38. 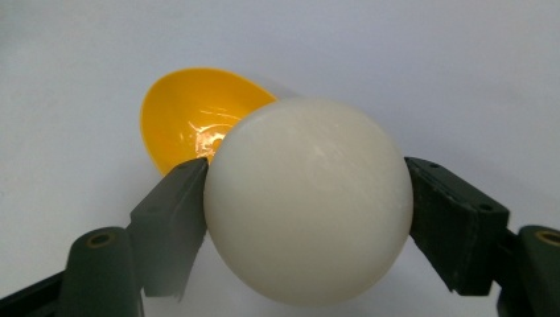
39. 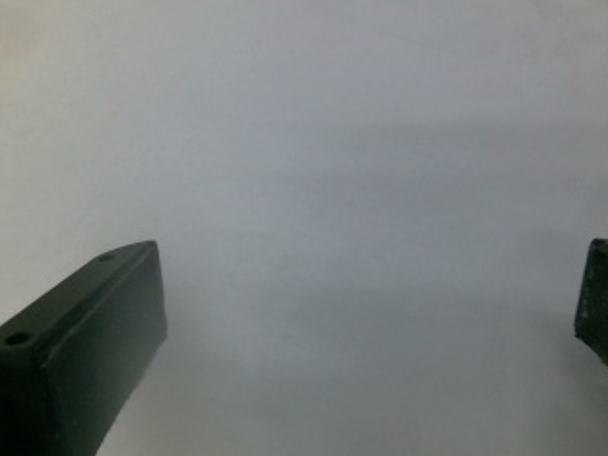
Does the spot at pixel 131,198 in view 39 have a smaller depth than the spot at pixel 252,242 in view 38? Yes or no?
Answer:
No
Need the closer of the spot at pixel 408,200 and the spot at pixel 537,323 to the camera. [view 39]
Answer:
The spot at pixel 537,323
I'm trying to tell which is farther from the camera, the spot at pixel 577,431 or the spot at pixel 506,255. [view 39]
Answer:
The spot at pixel 506,255
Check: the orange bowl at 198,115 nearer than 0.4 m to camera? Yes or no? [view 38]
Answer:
Yes
